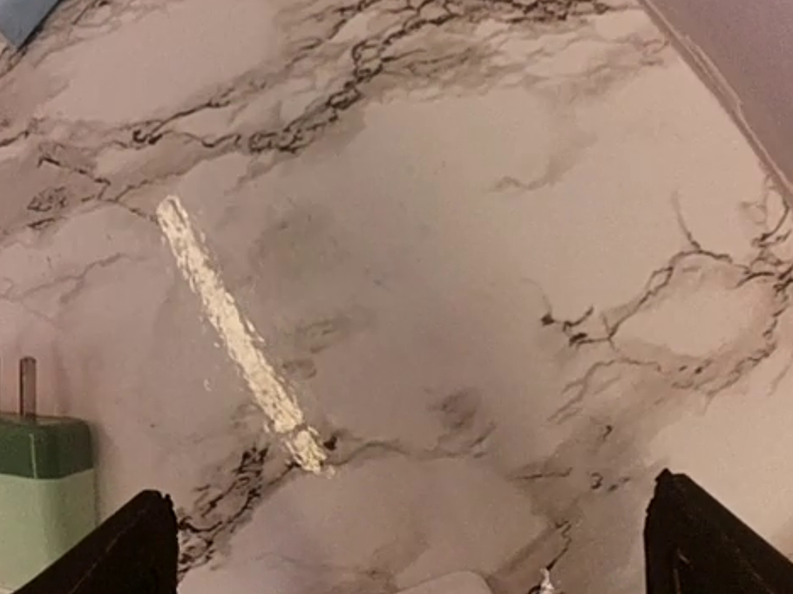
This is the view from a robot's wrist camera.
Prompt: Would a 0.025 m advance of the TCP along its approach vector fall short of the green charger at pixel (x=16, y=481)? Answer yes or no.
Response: No.

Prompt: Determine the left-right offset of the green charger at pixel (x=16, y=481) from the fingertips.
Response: Around 9 cm to the left.

